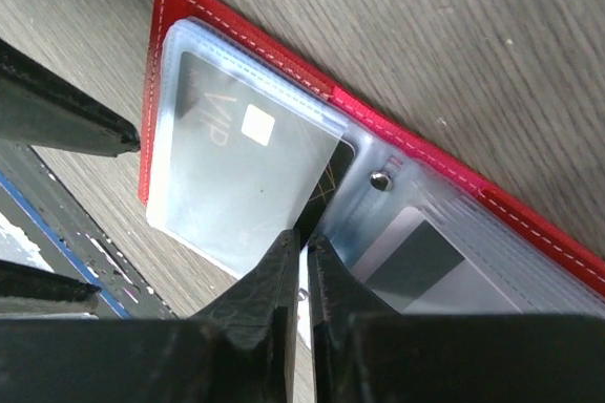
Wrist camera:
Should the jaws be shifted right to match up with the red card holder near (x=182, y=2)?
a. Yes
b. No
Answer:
b
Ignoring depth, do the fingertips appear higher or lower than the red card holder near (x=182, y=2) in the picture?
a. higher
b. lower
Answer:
b
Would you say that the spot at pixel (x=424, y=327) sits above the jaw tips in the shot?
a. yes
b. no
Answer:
b
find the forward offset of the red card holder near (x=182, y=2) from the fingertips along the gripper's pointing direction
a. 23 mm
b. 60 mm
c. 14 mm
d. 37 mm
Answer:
d
